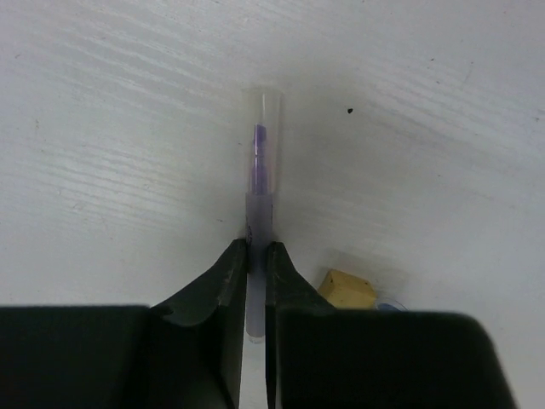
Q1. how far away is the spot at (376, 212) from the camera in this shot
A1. The spot at (376, 212) lies at roughly 14.3 centimeters from the camera.

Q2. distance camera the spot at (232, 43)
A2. The camera is separated from the spot at (232, 43) by 11.4 centimeters.

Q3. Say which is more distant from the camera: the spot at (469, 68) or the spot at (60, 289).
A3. Comparing the spot at (469, 68) with the spot at (60, 289), the object at greater depth is the spot at (60, 289).

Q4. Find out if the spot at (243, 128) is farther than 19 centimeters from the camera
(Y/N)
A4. N.

